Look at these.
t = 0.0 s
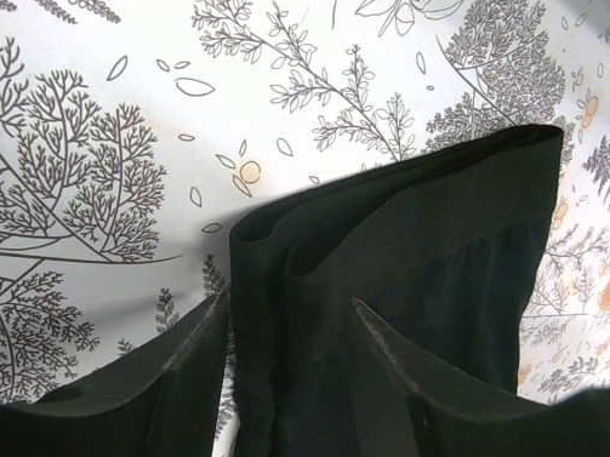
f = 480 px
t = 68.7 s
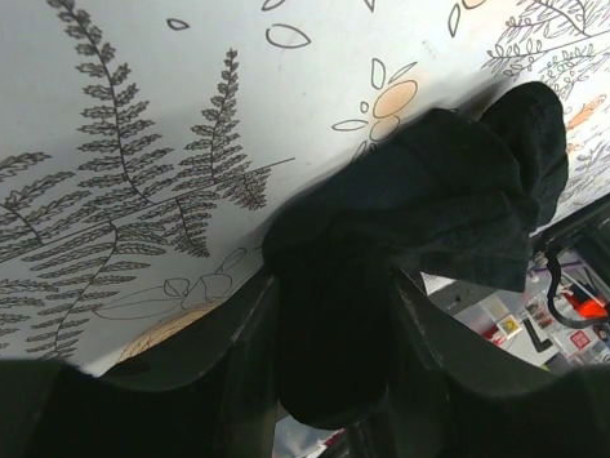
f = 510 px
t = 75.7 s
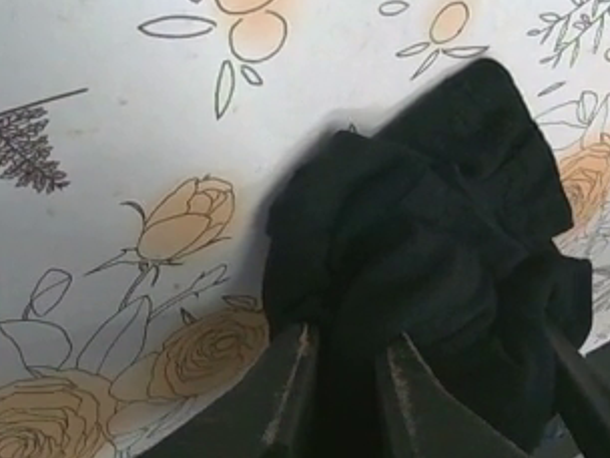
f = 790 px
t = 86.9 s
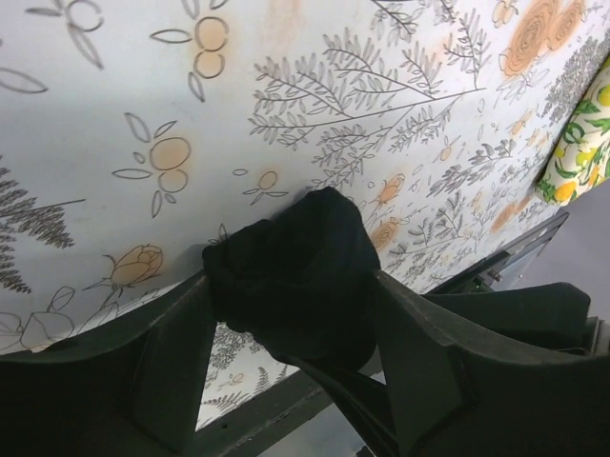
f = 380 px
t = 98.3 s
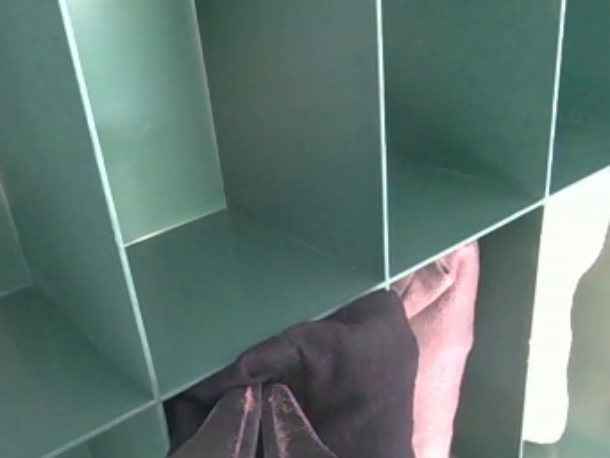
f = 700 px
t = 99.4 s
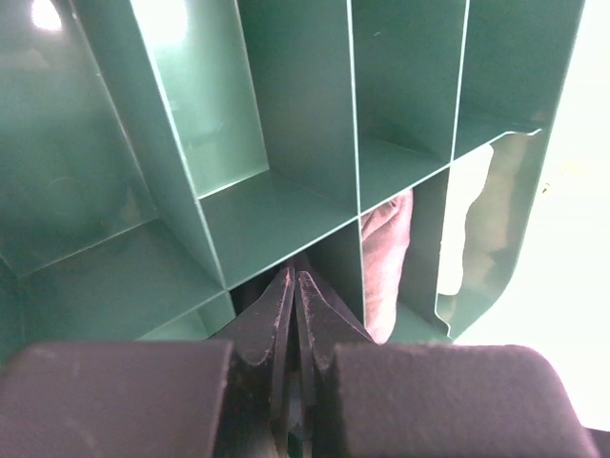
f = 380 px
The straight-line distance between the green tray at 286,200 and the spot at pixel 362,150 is 55 millimeters.
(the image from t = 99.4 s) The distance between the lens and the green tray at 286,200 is 170 millimeters.
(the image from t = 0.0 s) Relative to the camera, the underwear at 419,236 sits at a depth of 190 millimeters.
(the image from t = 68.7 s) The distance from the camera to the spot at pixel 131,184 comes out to 93 millimeters.
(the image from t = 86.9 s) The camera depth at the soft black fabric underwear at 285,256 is 143 millimeters.
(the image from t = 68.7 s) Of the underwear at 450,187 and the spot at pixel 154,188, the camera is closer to the spot at pixel 154,188.
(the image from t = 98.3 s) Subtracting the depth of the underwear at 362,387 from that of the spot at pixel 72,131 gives -30 millimeters.
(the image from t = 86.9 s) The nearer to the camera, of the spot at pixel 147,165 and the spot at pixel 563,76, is the spot at pixel 147,165.
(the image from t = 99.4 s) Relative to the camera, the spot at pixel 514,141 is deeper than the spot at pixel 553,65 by 31 millimeters.
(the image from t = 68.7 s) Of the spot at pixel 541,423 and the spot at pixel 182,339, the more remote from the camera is the spot at pixel 182,339.
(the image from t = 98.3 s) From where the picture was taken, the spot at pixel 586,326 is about 264 millimeters away.
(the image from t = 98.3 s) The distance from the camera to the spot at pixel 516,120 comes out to 192 millimeters.
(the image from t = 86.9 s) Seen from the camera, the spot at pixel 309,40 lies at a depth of 123 millimeters.
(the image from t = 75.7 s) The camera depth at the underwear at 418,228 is 141 millimeters.
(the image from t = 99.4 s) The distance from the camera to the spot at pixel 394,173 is 177 millimeters.
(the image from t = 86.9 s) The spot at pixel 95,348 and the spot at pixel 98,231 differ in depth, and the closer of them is the spot at pixel 95,348.
